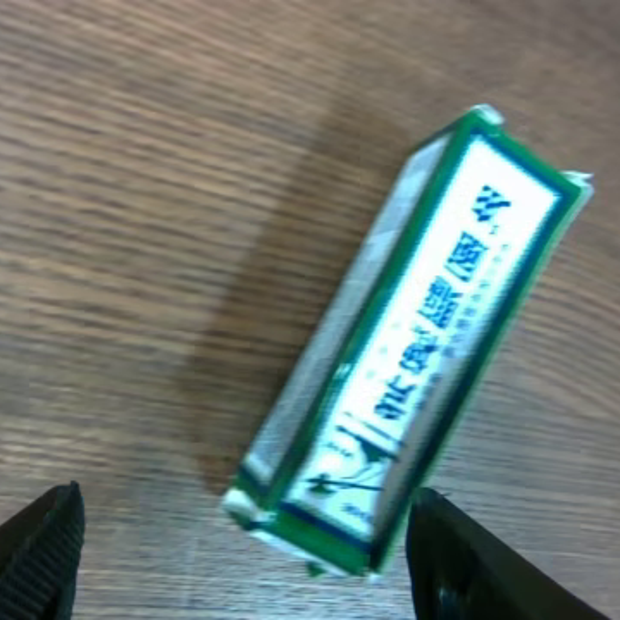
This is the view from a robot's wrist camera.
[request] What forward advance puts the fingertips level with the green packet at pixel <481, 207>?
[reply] The along-axis distance from the fingertips to the green packet at pixel <481, 207> works out to 4.4 cm.
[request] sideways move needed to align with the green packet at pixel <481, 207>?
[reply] Laterally, the green packet at pixel <481, 207> lies away from the gripper tips by 5.0 cm to the right.
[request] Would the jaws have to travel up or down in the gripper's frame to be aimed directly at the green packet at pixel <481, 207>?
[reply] To aim directly at the green packet at pixel <481, 207>, the end effector must shift, in its own frame, up.
